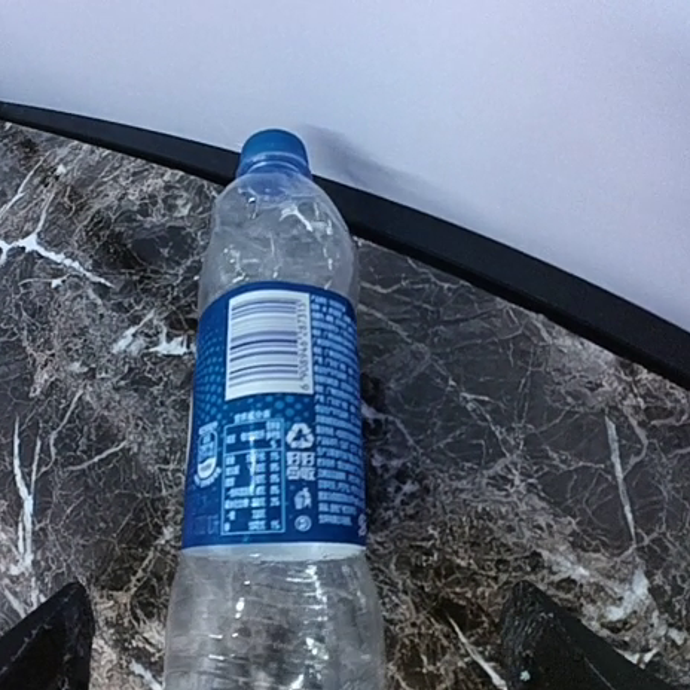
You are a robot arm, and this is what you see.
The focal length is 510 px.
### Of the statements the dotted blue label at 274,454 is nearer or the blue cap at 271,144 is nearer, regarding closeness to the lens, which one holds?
the dotted blue label is nearer

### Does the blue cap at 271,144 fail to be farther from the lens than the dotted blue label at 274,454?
no

